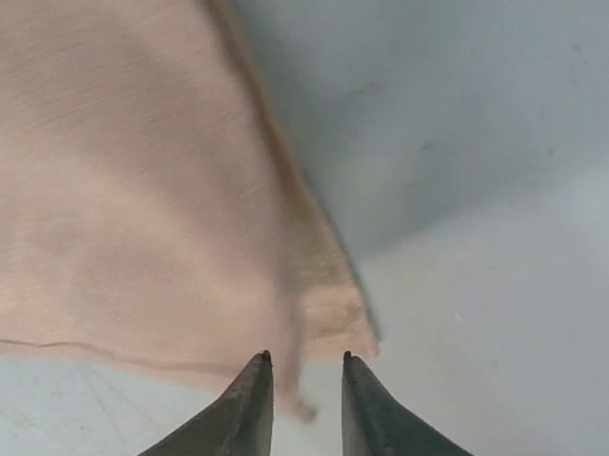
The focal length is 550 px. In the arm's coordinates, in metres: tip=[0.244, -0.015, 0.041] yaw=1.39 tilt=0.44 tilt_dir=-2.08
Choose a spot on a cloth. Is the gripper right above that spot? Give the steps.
Cloth: pixel (41, 198)
Going straight down, the gripper lands at: (351, 289)
Gap right in the image ≈ -0.124 m
Gap up in the image ≈ 0.003 m
Image right, in the arm's axes = (cos(yaw), sin(yaw)) = (cos(1.39), sin(1.39)) = (0.180, 0.984)
Image up, in the arm's axes = (-sin(yaw), cos(yaw)) = (-0.984, 0.180)
Move = gap right × image right + gap up × image up = -0.124 × (0.180, 0.984) + 0.003 × (-0.984, 0.180) = (-0.025, -0.121) m
Target = tip + move = (0.244, -0.015) + (-0.025, -0.121) = (0.219, -0.136) m
Distance to move = √((-0.025)² + (-0.121)²) = 0.124 m
Lined up (within 0.02 m)? 0.124 ≥ 0.02, so no
